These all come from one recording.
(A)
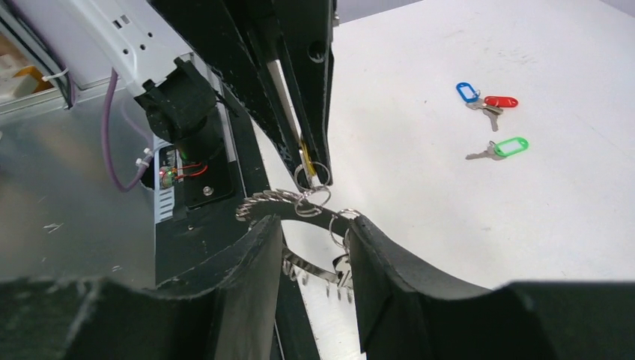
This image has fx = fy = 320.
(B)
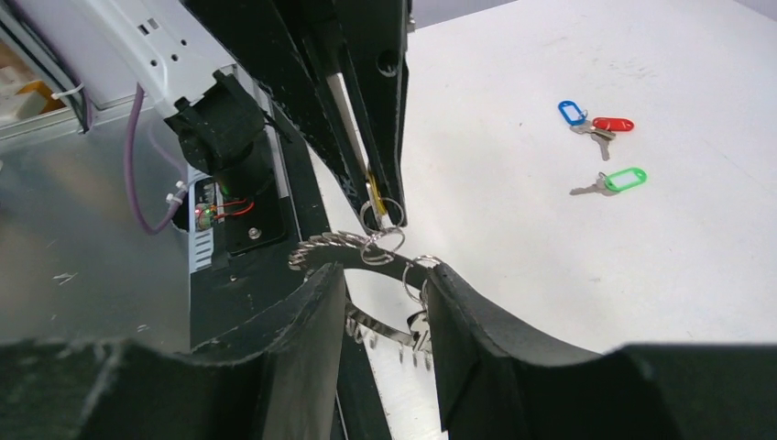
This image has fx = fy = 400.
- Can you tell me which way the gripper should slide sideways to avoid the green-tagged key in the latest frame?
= left
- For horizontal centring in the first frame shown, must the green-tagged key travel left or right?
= left
